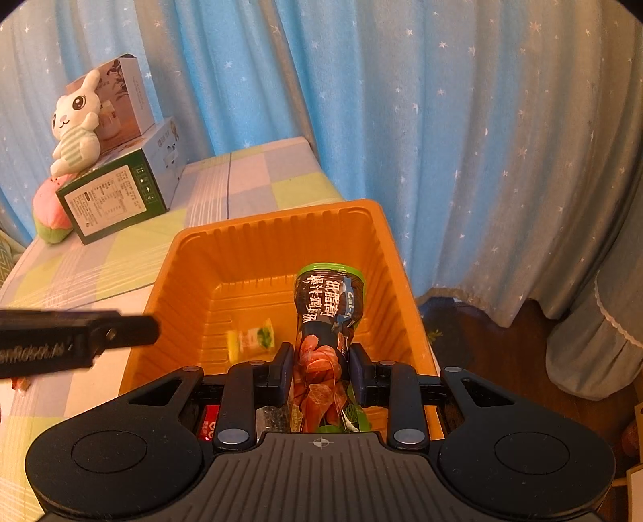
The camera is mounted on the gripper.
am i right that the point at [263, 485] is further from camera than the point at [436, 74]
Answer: no
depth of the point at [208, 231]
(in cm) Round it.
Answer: 29cm
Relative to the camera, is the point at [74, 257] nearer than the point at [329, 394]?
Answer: no
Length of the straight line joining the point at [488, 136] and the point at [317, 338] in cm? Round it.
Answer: 78cm
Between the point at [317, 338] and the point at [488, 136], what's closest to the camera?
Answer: the point at [317, 338]
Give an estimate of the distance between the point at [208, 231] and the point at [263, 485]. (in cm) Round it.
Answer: 28cm
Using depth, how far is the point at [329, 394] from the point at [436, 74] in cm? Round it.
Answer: 71cm
